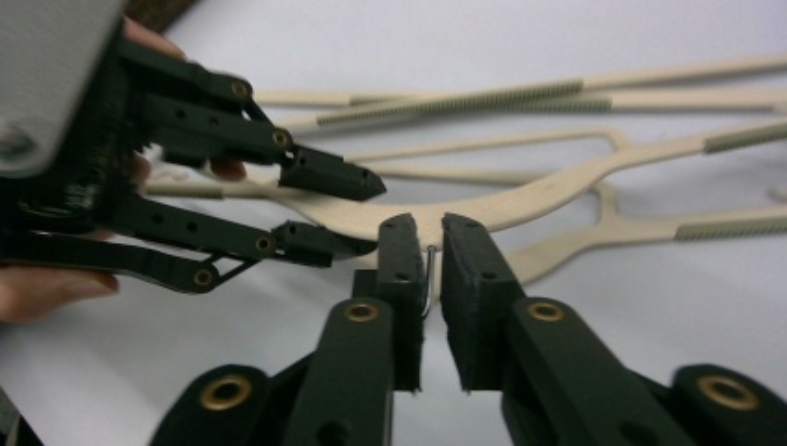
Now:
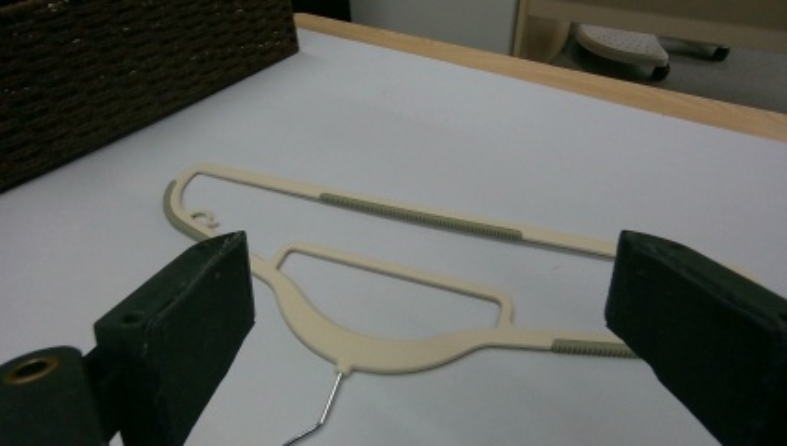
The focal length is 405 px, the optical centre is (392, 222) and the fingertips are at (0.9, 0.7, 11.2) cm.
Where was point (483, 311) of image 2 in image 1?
[577, 207]
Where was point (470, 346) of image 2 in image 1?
[571, 251]
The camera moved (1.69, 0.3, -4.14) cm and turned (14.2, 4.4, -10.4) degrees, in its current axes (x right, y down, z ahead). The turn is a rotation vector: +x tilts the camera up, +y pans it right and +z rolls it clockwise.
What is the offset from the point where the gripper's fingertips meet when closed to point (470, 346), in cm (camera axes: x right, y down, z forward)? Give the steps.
Match in image 1: (571, 251)
Lens distortion: small
With the camera's turn undone = (571, 251) rotated by (-14.2, -4.4, 10.4) degrees = (527, 384)
Disparity in x = 527 - 470 = 57 px
Pixels from centre = 527 - 392 = 135 px
Depth = (focal length * move right - pixels from centre * move ahead) / disparity = (405 * 1.69 - 135 * (-4.14)) / 57 = (684.45 - (-558.9)) / 57 = 1243.35 / 57 = 21.8 cm
Right of the camera = (x - centre x) * depth / focal length = (470 - 392) * 21.8 / 405 = 4.2 cm
Down from the camera = (y - centre y) * depth / focal length = (346 - 222) * 21.8 / 405 = 6.7 cm
Offset = (right, down, depth) - fingertips = (4.2, 6.7, 21.8) - (0.9, 0.7, 11.2) = (3.3, 6.0, 10.6) cm
Is that point where the fingertips would close? no
